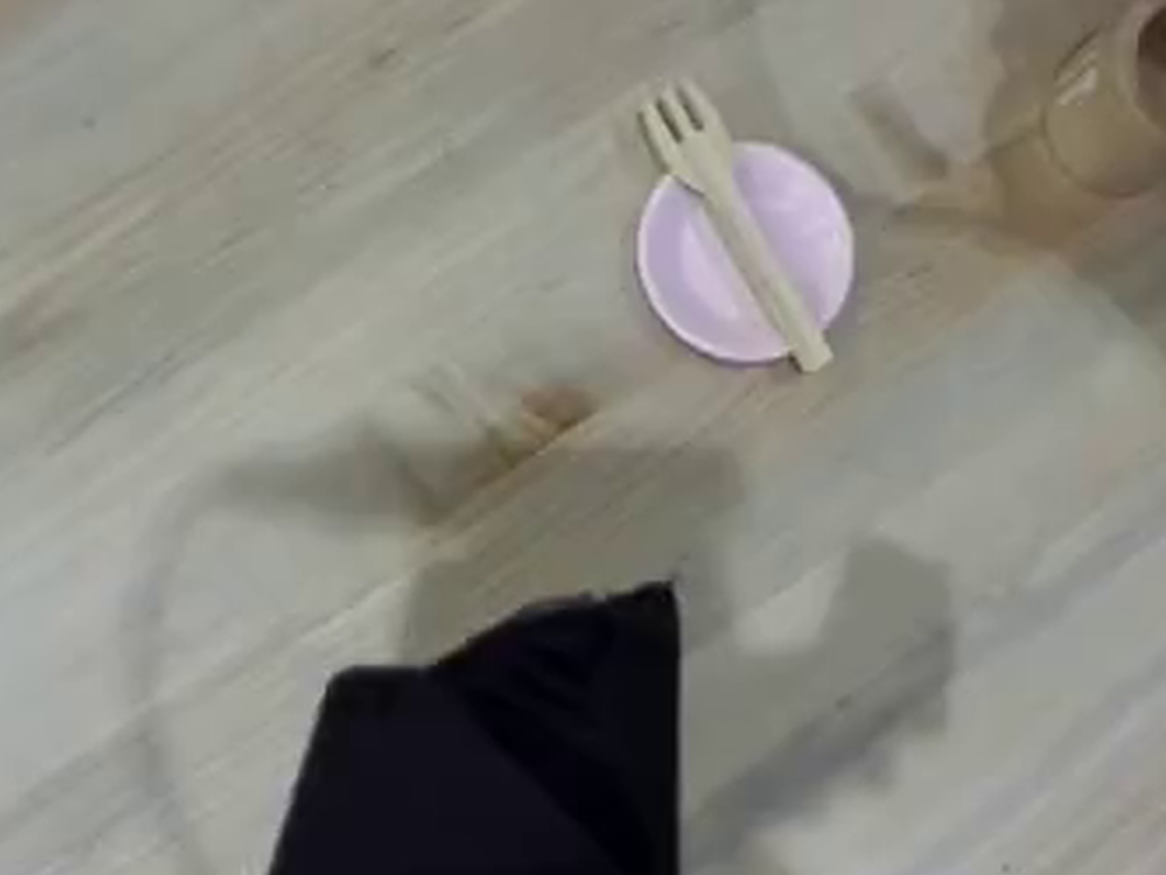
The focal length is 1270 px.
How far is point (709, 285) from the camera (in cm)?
46.2
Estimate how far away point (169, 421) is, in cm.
43.6
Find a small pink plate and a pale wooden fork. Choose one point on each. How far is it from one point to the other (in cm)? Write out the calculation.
Small pink plate: pixel (695, 285), depth: about 46.0 cm
Pale wooden fork: pixel (684, 127), depth: about 45.6 cm
Gap in the image plane: about 5.6 cm
Depth gap = 46.0 - 45.6 = 0.4 cm
Straight-line distance = sqrt(gap in the image plane^2 + depth gap^2) = sqrt(5.6^2 + 0.4^2) = 5.6 cm
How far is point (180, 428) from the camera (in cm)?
43.6
